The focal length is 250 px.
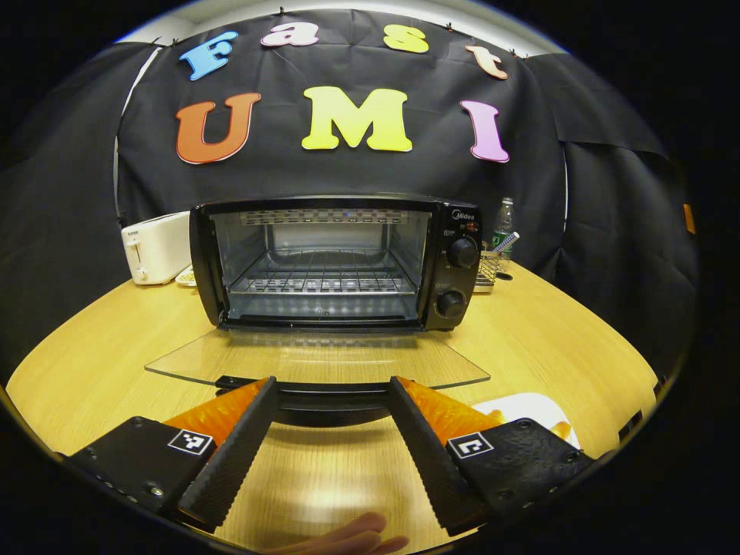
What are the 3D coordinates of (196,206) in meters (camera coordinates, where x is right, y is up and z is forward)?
(-0.179, 0.088, 0.202)

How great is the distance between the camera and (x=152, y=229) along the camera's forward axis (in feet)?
1.11

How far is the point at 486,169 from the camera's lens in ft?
2.26

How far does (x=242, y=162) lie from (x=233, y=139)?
10.1 cm

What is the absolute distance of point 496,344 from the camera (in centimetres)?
28.7

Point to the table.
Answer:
(104, 331)

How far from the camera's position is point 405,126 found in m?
0.61

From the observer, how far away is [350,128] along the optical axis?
59.6cm

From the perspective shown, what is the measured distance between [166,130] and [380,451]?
102.5 centimetres

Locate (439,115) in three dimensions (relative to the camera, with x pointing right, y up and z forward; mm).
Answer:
(247, 596, 613)

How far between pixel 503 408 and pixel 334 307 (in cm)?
23.4

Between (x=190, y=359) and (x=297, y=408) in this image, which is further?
(x=190, y=359)

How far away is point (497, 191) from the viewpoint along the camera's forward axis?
2.362 feet

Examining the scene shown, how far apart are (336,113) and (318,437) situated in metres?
0.82

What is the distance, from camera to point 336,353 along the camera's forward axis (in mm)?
270

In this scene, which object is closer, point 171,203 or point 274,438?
point 274,438

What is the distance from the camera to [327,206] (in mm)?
223

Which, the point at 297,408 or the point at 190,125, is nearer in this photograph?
the point at 297,408
